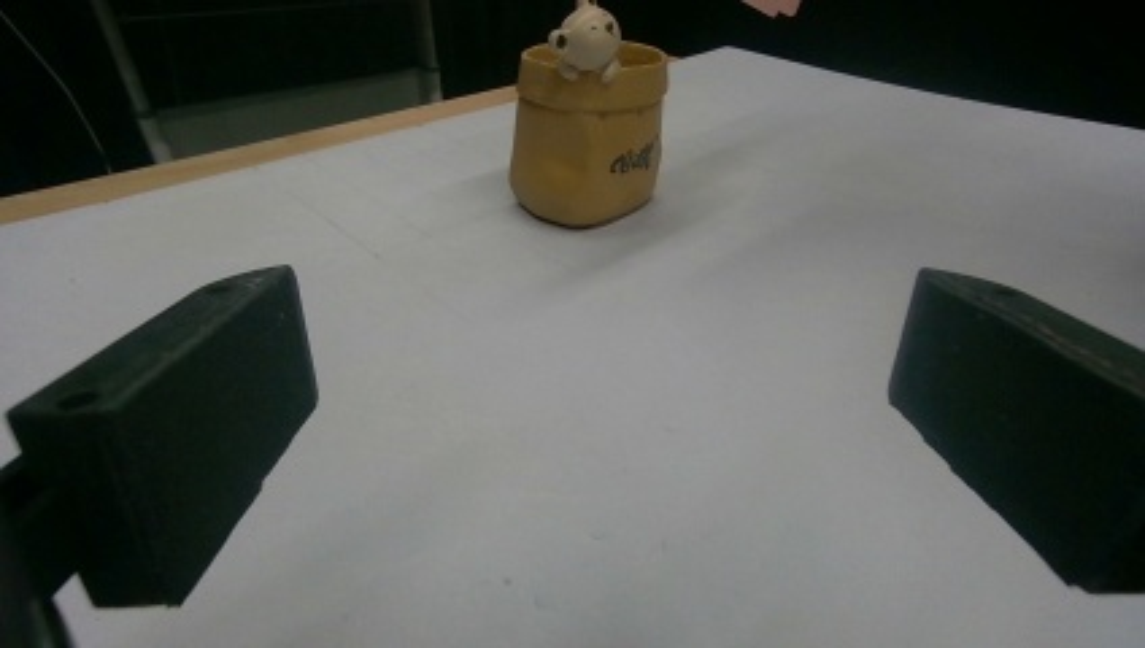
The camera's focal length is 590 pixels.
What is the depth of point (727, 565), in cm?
15.6
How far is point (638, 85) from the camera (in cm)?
27.8
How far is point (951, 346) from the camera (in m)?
0.078
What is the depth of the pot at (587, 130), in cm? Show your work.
True size ~ 7.2 cm
Opposite edges: (517, 107), (660, 122)
Size in the image = sqrt((660 - 517)**2 + (122 - 107)**2) = 144 px
Depth = focal length * true size / size in the image = 590 * 7.2 / 144 = 29.5 cm
